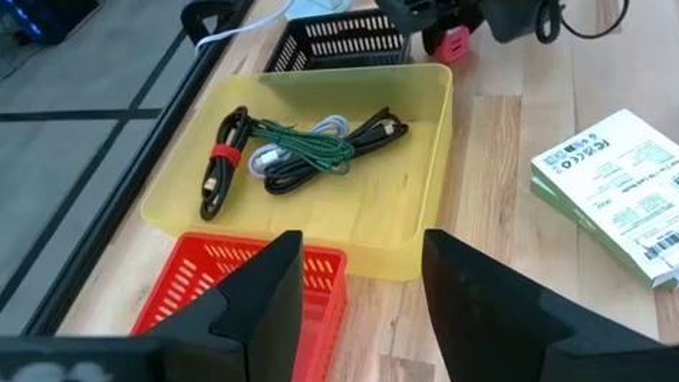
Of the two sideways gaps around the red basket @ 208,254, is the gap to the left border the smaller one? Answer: yes
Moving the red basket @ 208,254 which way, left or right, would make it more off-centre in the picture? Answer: left
